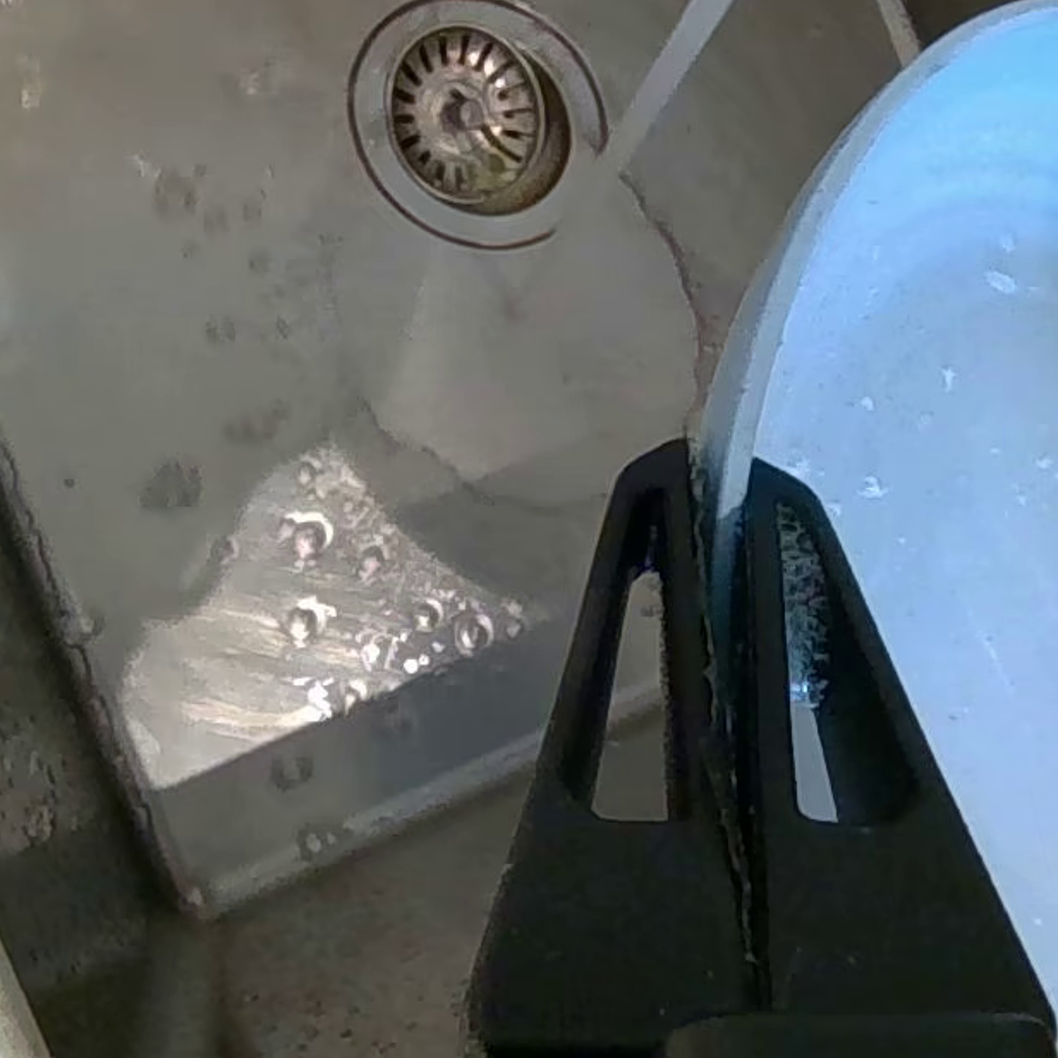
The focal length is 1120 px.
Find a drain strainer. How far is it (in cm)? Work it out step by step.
Pixel: (473, 93)
Opposite edges: (362, 50), (568, 174)
Apparent size = sqrt((568 - 362)^2 + (174 - 50)^2) = 240 px
Physical size ≈ 10.1 cm
Distance = focal length * physical size / apparent size = 1120 * 10.1 / 240 = 47.1 cm
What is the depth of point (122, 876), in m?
0.362
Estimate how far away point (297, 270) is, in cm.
45.1
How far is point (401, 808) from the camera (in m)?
0.436
